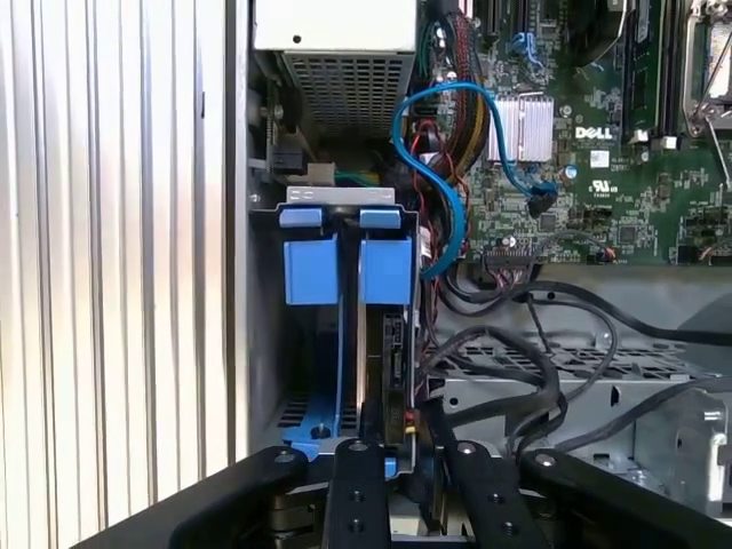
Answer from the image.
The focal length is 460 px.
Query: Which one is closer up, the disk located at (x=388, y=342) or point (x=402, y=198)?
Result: disk located at (x=388, y=342)
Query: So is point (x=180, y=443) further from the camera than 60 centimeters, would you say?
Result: No.
